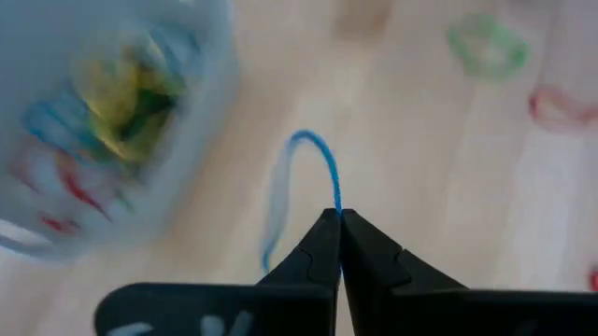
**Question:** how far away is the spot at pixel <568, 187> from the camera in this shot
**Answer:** Looks like 23.0 centimetres.

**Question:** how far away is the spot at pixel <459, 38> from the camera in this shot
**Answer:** Looks like 26.2 centimetres.

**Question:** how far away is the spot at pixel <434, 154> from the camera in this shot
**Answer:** Looks like 23.6 centimetres.

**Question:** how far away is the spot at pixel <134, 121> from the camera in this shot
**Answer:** Looks like 21.2 centimetres.

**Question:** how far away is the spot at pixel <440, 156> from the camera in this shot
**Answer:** Looks like 23.5 centimetres.

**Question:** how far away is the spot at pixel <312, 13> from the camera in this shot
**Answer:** Looks like 26.7 centimetres.

